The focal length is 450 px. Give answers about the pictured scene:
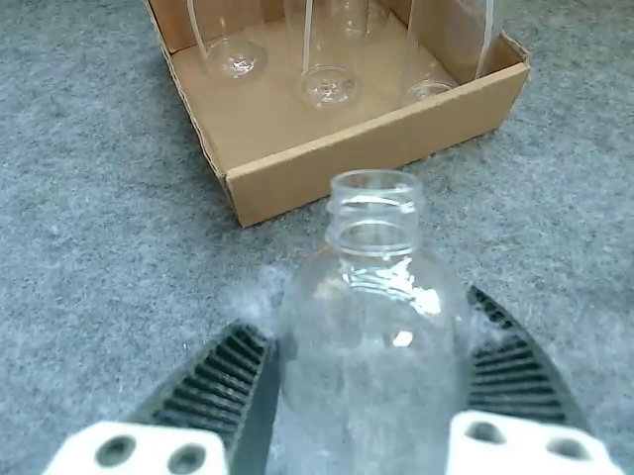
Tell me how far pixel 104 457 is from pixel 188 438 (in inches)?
0.54

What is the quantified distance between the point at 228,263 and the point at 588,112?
0.211 metres

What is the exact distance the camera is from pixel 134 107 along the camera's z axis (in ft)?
0.866

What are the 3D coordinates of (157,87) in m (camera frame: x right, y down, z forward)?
(-0.096, -0.090, 0.272)

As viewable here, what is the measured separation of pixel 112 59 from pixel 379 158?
0.192 m

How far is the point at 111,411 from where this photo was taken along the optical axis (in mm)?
177

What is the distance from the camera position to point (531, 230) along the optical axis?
210 mm

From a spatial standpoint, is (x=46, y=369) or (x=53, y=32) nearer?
(x=46, y=369)

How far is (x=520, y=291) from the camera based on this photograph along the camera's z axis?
195 millimetres

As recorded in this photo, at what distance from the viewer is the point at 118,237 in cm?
21.8

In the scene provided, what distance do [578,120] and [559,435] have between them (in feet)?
0.722

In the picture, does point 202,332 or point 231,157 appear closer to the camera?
point 202,332

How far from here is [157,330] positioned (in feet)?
0.633

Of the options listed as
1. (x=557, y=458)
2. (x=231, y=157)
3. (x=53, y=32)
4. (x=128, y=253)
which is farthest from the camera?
(x=53, y=32)

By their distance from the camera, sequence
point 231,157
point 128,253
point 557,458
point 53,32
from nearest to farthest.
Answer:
1. point 557,458
2. point 128,253
3. point 231,157
4. point 53,32

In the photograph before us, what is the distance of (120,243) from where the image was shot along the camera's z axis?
216 mm

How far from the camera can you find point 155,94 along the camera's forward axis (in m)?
0.269

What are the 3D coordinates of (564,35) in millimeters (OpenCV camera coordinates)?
(155, -126, 281)

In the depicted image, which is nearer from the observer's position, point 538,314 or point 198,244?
point 538,314

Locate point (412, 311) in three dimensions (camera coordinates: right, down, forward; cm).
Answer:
(2.1, 1.6, 9.9)

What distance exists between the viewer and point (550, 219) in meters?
0.213

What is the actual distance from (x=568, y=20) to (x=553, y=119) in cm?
9.2

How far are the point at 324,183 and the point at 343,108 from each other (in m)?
0.065
